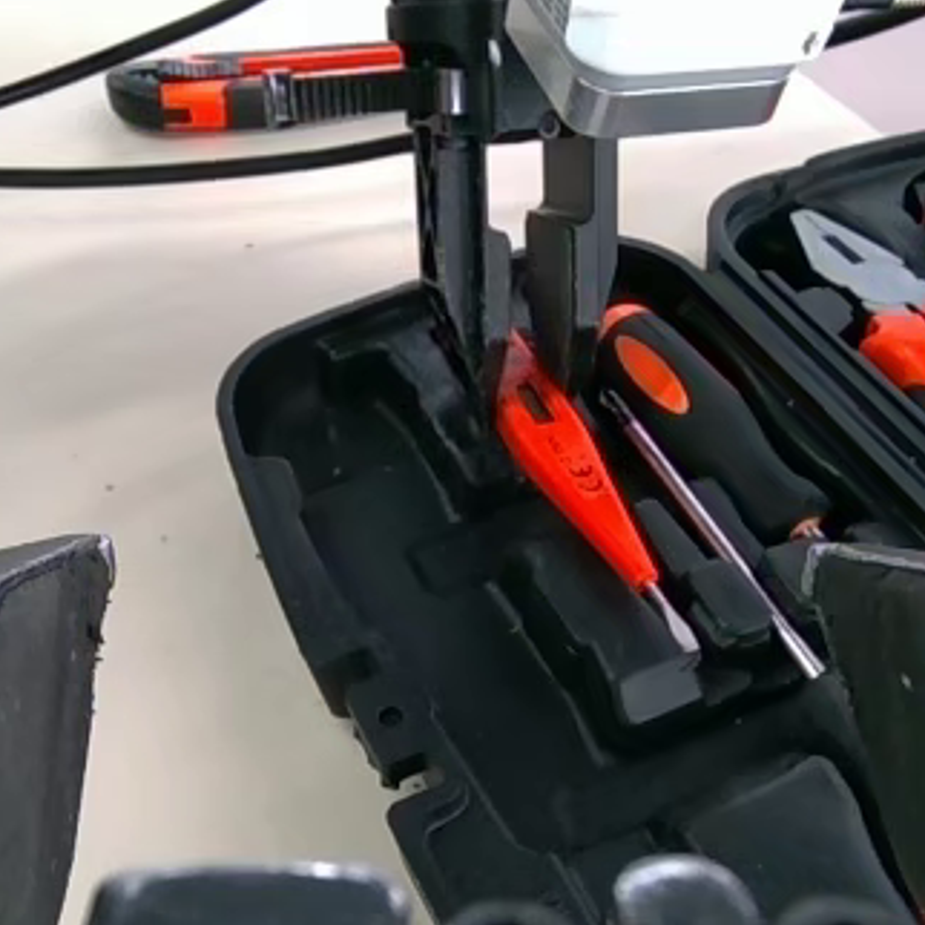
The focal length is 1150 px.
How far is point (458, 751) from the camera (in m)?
0.238
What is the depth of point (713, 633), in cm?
24.1
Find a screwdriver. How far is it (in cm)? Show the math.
Position in the image: (650, 366)
Edge pixels: (672, 458), (742, 398)
Apparent size = √((742 − 672)² + (458 − 398)²) = 92 px
True size ≈ 2.3 cm
Distance from the camera = focal length × true size ÷ apparent size = 1150 × 2.3 ÷ 92 = 28.8 cm
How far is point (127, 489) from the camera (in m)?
0.305
